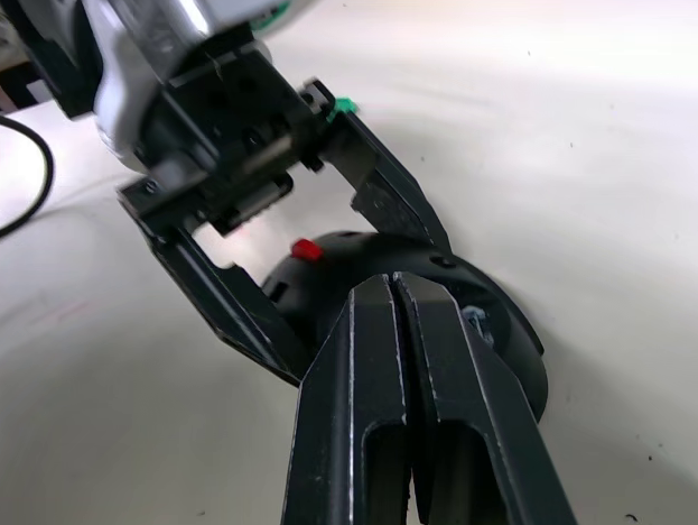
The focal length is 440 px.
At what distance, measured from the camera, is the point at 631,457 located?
108mm

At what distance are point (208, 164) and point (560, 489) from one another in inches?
4.67

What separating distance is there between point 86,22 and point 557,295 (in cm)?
17.7

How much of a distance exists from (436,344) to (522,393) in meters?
0.014

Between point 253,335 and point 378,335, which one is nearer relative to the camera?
point 378,335

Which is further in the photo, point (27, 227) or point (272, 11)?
point (27, 227)

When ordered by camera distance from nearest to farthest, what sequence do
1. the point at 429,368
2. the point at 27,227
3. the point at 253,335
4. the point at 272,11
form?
the point at 429,368
the point at 272,11
the point at 253,335
the point at 27,227

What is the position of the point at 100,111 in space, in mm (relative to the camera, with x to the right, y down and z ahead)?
(-80, -49, 138)

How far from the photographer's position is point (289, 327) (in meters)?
0.126

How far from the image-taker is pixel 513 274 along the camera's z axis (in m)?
0.162

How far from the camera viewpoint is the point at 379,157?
0.160m

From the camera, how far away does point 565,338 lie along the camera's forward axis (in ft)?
0.451

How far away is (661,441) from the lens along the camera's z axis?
0.109 m

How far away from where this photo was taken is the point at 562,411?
0.121 meters

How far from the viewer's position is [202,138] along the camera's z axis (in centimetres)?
12.7

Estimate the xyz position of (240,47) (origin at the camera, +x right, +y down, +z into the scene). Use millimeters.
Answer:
(-34, -67, 135)

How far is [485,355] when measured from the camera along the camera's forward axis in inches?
2.63

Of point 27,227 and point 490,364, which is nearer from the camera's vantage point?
point 490,364

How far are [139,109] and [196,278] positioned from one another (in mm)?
55

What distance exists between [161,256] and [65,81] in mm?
72

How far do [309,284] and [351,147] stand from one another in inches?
2.24

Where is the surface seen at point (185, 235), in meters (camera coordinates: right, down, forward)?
(-0.050, -0.009, 0.134)

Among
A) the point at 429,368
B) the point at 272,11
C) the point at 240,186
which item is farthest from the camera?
the point at 240,186
